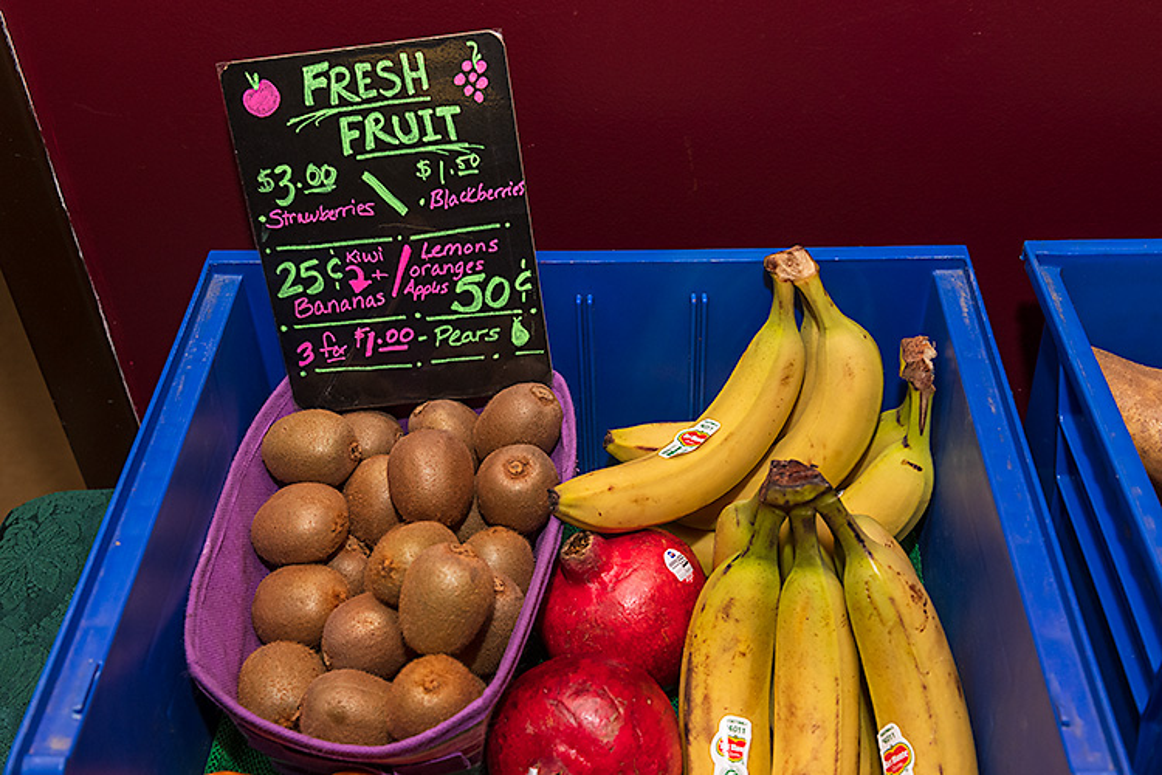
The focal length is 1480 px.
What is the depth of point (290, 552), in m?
0.86
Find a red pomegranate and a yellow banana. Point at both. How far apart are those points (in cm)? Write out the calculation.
Red pomegranate: pixel (623, 600), depth ≈ 85.0 cm
Yellow banana: pixel (718, 450), depth ≈ 88.4 cm
Gap across the image ≈ 10.3 cm
Depth gap = 88.4 − 85.0 = 3.4 cm
Distance = √(gap across the image² + depth gap²) = √(10.3² + 3.4²) = 10.8 cm
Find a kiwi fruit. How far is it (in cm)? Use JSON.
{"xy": [445, 599], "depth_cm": 77.9}
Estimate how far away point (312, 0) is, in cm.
96.0
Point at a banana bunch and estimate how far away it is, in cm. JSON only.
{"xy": [746, 420], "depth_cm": 89.2}
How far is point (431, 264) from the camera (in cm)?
90.7
